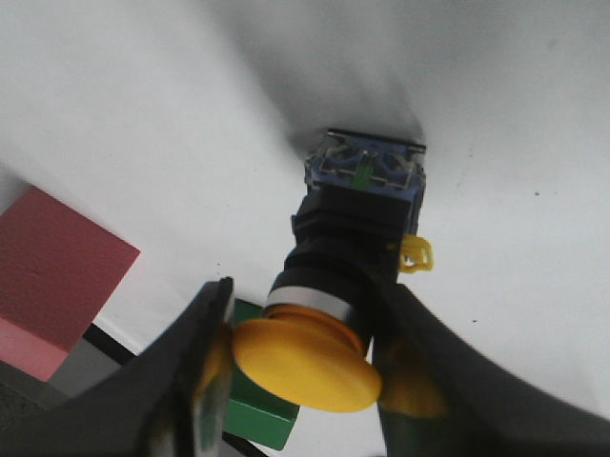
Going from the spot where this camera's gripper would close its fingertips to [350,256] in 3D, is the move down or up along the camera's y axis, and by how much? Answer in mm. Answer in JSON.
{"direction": "up", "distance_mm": 21}

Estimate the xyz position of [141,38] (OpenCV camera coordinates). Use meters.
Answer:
(-0.051, -0.053, 0.148)

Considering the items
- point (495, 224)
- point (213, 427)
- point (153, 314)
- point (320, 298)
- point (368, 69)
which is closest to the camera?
point (213, 427)

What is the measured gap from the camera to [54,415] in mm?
62

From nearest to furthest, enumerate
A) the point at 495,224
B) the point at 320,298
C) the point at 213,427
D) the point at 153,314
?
the point at 213,427, the point at 320,298, the point at 495,224, the point at 153,314

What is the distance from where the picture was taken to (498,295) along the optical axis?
0.179m

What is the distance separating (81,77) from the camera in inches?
6.58

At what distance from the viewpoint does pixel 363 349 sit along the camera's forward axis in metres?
0.110

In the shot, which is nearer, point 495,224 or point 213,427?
point 213,427

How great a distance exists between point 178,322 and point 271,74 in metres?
0.081

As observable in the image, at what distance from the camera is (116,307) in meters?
0.291

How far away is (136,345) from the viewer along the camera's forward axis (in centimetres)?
32.2

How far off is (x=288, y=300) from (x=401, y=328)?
0.101ft

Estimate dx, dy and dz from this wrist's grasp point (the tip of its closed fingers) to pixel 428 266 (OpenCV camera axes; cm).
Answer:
(3.5, -1.7, 1.6)

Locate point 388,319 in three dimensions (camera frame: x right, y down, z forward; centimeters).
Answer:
(1.8, 2.4, 10.1)

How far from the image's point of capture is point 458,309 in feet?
0.630

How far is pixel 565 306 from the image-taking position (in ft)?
0.566

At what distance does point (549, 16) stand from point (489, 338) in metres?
0.136

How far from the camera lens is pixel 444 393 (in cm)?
6.7

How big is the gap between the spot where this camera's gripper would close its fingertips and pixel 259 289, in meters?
0.114

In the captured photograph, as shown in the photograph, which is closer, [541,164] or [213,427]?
[213,427]

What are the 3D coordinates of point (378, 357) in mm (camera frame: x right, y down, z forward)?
(17, 35, 111)

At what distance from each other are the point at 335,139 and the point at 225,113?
0.130 ft

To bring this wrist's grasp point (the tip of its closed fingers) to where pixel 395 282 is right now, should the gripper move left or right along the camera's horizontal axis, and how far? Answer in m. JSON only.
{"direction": "right", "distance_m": 0.023}

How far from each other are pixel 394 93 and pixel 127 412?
0.347ft

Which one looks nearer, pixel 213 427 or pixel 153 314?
pixel 213 427

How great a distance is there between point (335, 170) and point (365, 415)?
20.4 centimetres
